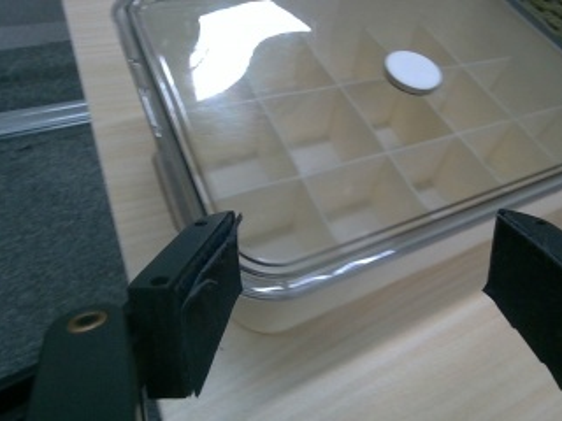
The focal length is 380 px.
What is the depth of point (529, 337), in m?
0.083
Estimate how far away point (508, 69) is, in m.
0.314
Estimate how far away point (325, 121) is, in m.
0.278
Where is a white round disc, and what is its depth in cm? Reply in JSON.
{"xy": [411, 71], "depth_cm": 22.6}
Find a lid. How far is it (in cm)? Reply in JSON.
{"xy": [357, 165], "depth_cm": 22.4}
